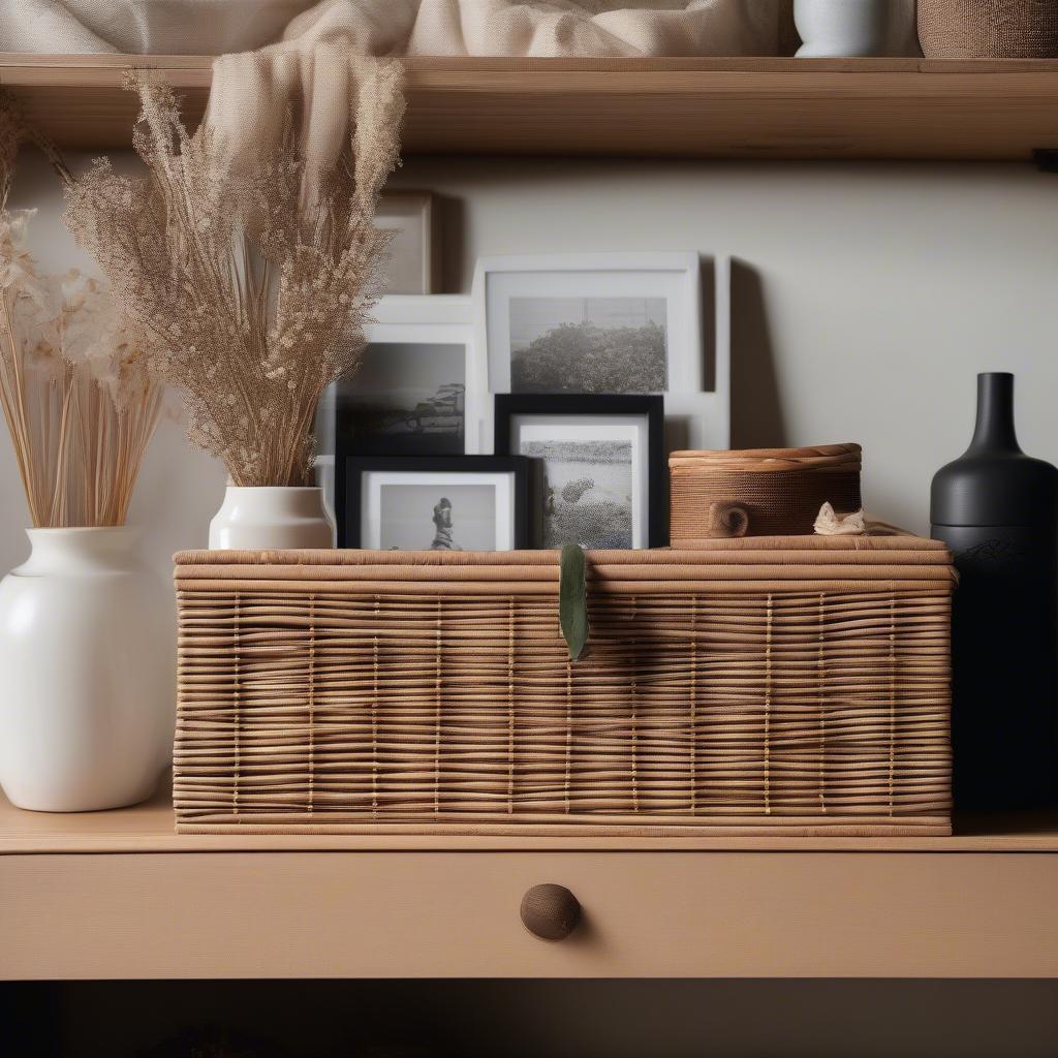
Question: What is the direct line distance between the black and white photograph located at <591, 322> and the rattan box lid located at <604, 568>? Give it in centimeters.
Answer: 30.0 centimeters

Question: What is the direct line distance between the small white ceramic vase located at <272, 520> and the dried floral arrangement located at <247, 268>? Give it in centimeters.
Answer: 16.0 centimeters

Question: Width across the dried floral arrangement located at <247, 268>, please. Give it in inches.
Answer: 9.3 inches

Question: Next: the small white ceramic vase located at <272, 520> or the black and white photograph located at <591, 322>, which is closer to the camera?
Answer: The small white ceramic vase

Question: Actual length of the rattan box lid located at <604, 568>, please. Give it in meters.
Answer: 0.449 meters

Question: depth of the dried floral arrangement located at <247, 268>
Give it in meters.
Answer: 0.993 meters

